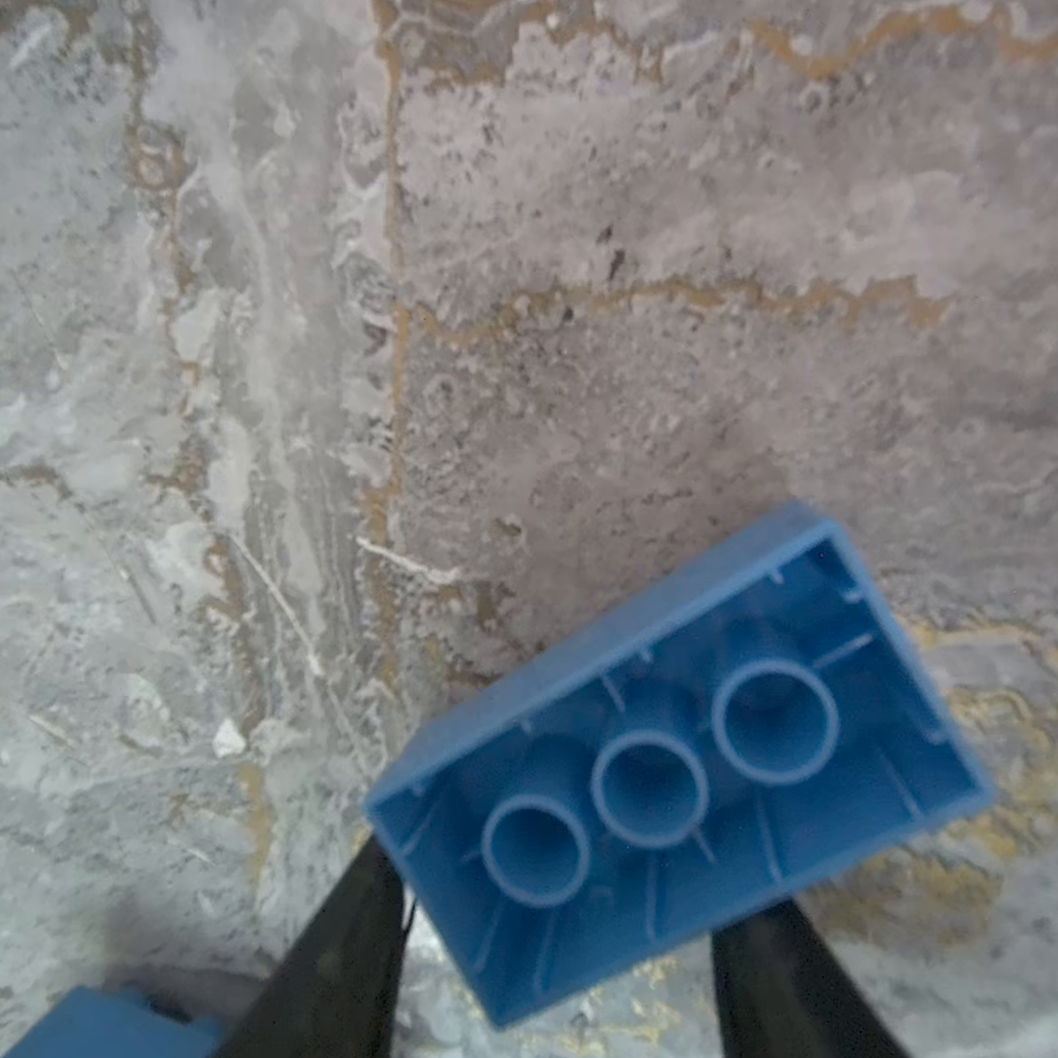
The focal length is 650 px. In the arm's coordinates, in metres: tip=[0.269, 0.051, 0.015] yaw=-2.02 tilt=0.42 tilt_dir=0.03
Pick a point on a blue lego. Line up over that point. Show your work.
Blue lego: at (98, 1040)
Where the gripper would land: (564, 864)
Offset right in the image ≈ -0.075 m
Offset up in the image ≈ -0.035 m
Image right, in the arm's axes = (cos(yaw), sin(yaw)) = (cos(-2.02), sin(-2.02)) = (-0.434, -0.901)
Image up, in the arm's axes = (-sin(yaw), cos(yaw)) = (0.901, -0.434)
Move = offset right × image right + offset up × image up = -0.075 × (-0.434, -0.901) + (-0.035) × (0.901, -0.434) = (0.001, 0.083) m
Goal = tip + move = (0.269, 0.051) + (0.001, 0.083) = (0.270, 0.134) m
Length of the move = √(0.001² + 0.083²) = 0.083 m
Lined up before the move (within 0.02 m)? 0.083 ≥ 0.02, so no
